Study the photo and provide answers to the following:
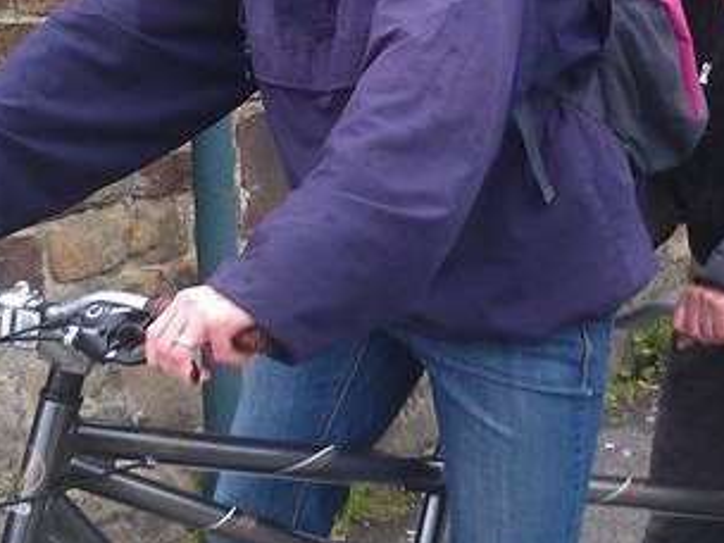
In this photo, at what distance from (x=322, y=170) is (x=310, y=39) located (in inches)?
15.1

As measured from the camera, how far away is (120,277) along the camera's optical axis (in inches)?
201

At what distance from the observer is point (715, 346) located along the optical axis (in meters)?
3.67

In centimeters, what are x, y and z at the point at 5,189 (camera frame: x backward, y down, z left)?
(-303, -11, 46)

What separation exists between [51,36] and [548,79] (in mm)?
700

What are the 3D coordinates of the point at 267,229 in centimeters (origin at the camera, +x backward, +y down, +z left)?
(-253, -5, 10)

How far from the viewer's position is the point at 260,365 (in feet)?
10.5

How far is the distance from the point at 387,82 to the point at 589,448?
675mm

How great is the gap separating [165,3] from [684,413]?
115 centimetres

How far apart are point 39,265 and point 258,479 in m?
1.87

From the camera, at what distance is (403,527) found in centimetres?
509

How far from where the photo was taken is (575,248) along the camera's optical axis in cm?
289

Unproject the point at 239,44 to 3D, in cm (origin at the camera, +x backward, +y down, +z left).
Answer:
(-320, -32, 17)

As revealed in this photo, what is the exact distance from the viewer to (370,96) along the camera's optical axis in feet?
8.46

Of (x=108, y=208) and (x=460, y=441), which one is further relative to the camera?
(x=108, y=208)

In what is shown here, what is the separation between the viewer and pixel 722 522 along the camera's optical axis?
3.63m

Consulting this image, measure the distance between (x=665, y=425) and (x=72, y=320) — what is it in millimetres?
1428

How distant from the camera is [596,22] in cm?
286

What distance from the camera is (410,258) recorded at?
255 cm
